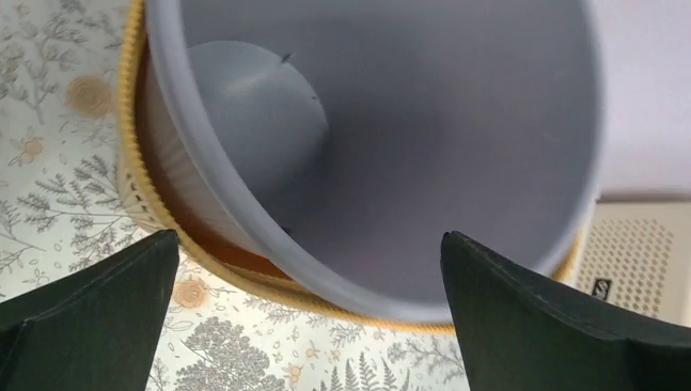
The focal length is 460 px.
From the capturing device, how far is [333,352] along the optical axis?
51.3 cm

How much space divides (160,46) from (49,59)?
328 mm

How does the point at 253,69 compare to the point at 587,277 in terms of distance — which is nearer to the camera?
the point at 253,69

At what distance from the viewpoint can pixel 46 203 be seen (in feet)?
1.229

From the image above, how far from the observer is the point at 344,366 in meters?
0.518

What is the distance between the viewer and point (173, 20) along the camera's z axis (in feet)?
0.455

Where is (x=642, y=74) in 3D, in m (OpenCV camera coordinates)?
(0.308, -0.126, 0.489)

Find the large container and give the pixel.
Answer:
(375, 114)

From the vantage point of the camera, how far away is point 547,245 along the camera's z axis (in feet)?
0.821

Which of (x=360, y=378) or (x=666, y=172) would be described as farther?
(x=666, y=172)

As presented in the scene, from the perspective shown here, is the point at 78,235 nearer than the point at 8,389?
No

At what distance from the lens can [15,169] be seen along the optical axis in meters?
0.364

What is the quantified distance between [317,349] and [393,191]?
23.5cm

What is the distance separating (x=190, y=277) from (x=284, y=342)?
12.3cm

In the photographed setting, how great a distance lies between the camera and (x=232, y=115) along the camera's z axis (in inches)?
17.10

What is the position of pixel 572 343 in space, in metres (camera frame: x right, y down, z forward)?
(0.037, 0.024, 0.078)

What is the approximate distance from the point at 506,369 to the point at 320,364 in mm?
431

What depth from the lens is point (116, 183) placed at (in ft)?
1.319
